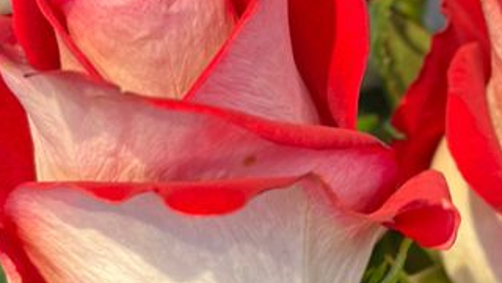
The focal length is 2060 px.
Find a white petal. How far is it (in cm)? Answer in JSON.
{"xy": [162, 142], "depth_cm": 22.0}
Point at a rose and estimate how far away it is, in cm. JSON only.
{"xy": [178, 118], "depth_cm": 21.5}
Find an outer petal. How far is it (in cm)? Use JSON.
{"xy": [173, 217], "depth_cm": 22.5}
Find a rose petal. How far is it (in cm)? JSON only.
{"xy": [193, 277], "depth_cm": 23.2}
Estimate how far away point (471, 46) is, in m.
0.256
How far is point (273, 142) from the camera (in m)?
0.218
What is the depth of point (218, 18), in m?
0.225
